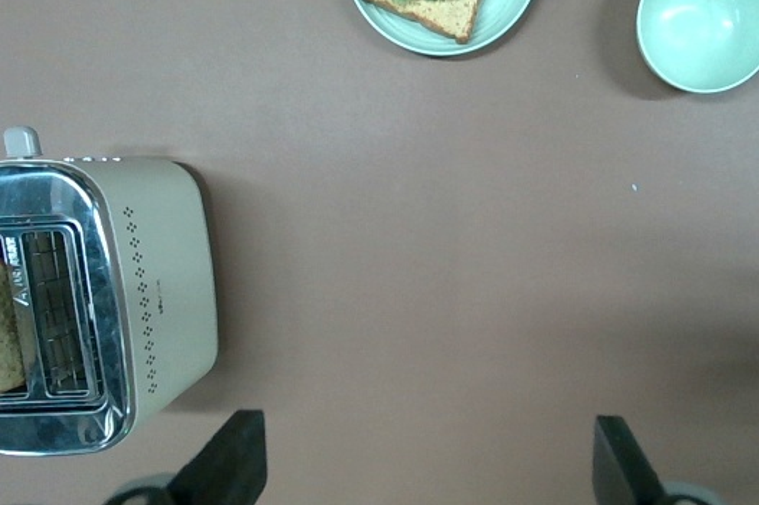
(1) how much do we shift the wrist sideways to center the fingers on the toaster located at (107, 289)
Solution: left: 28.3 centimetres
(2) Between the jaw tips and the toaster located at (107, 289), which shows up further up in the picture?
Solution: the toaster located at (107, 289)
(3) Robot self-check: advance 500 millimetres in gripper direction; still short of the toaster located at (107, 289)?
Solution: no
